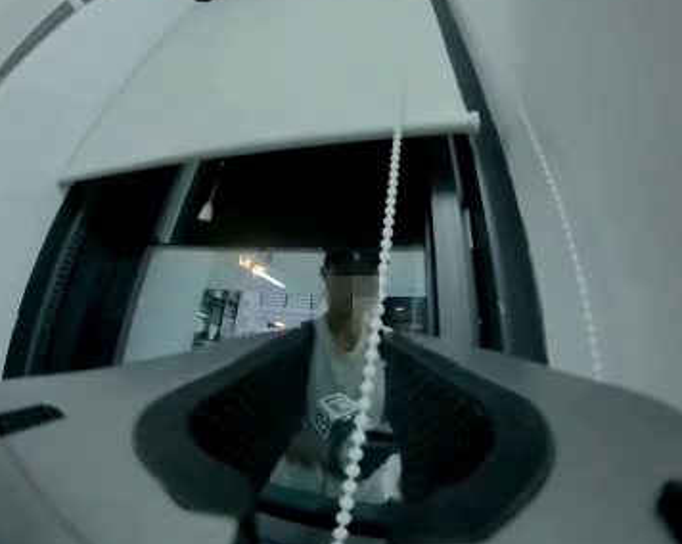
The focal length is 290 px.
Out of the surface at [343, 69] and the surface at [412, 393], closest to the camera is the surface at [412, 393].
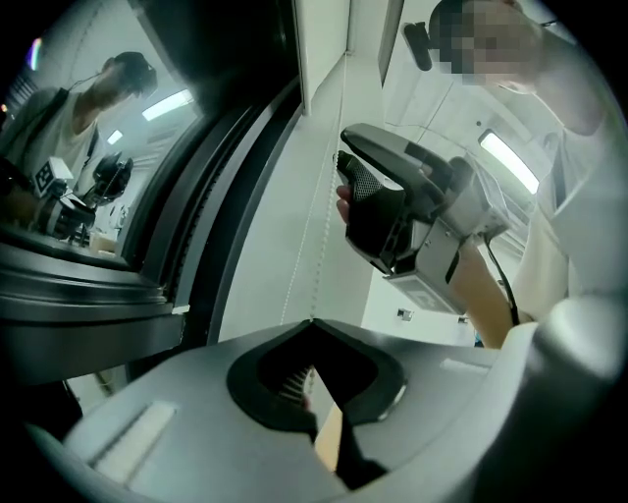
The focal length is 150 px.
Out of the surface at [280, 309] and the surface at [290, 216], closest to the camera is the surface at [280, 309].
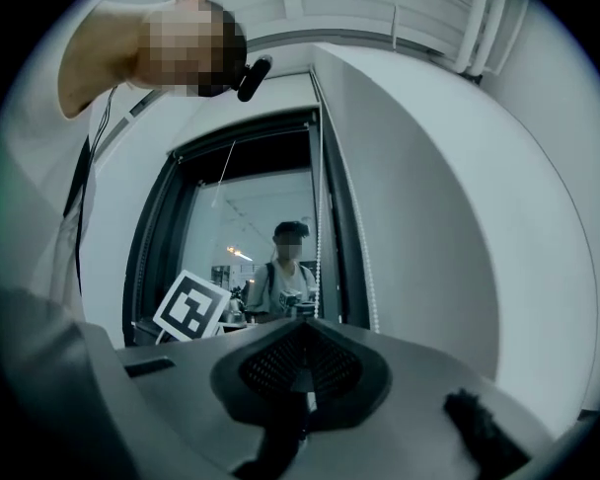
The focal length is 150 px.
Out of the surface at [334, 332] and the surface at [257, 130], closest to the camera is the surface at [334, 332].
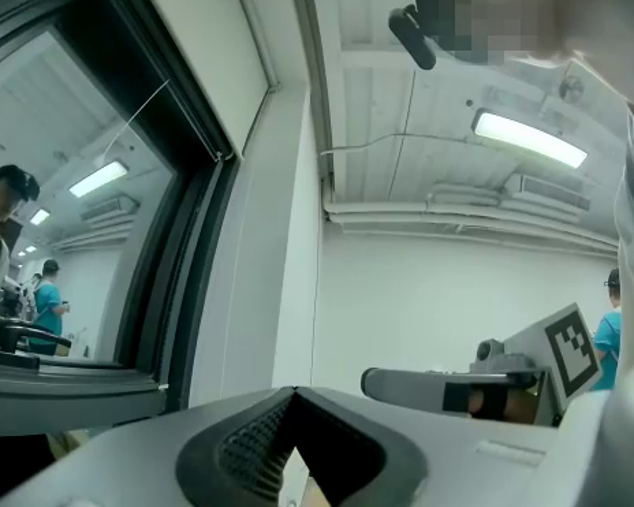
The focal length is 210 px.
Out of the surface at [411, 190] and the surface at [283, 304], closest to the camera is the surface at [283, 304].
